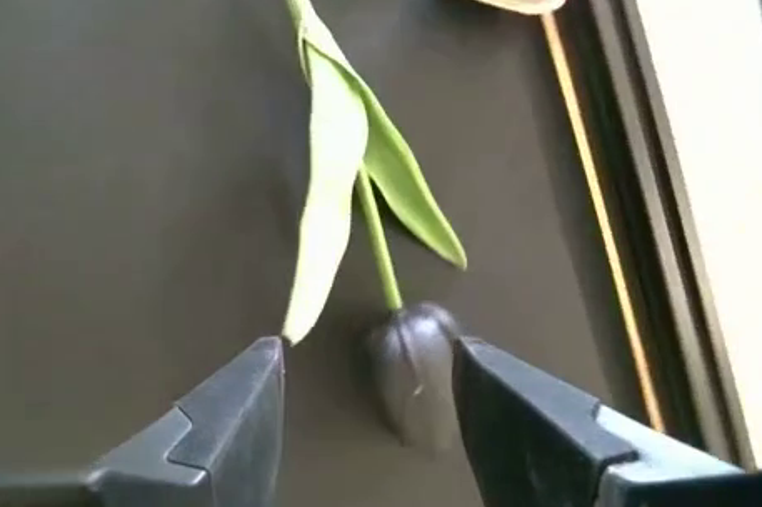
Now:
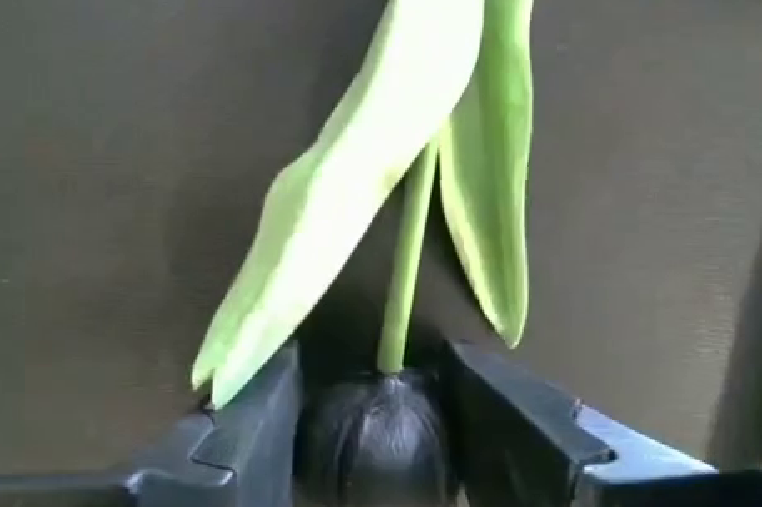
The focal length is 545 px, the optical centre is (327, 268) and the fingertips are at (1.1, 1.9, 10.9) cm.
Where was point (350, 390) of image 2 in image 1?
[378, 326]
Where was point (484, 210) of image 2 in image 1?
[409, 196]
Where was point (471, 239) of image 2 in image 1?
[409, 212]
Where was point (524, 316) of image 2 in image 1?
[461, 249]
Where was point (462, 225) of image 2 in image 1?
[401, 207]
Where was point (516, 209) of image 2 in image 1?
[425, 192]
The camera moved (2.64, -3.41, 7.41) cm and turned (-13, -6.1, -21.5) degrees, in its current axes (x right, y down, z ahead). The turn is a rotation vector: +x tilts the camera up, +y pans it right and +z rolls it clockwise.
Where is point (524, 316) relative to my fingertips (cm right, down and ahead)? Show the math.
Same point in image 1: (461, 249)
Lens distortion: small
Corrected for the turn = (461, 249) rotated by (13, 6.1, 21.5) degrees = (549, 188)
Disparity in y = 188 − 316 = -128 px
Pixels from centre = 188 − 268 = -80 px
Depth = (focal length × move down − pixels from centre × move ahead) ÷ disparity = (545 × (-3.41) − (-80) × 7.41) ÷ (-128) = (-1858.45 − (-592.8)) ÷ (-128) = -1265.65 ÷ (-128) = 9.9 cm
Right of the camera = (x − centre x) × depth ÷ focal length = (524 − 327) × 9.9 ÷ 545 = 3.6 cm
Down from the camera = (y − centre y) × depth ÷ focal length = (316 − 268) × 9.9 ÷ 545 = 0.9 cm
Offset = (right, down, depth) − fingertips = (3.6, 0.9, 9.9) − (1.1, 1.9, 10.9) = (2.5, -1.0, -1.0) cm
Between the fingers? maybe
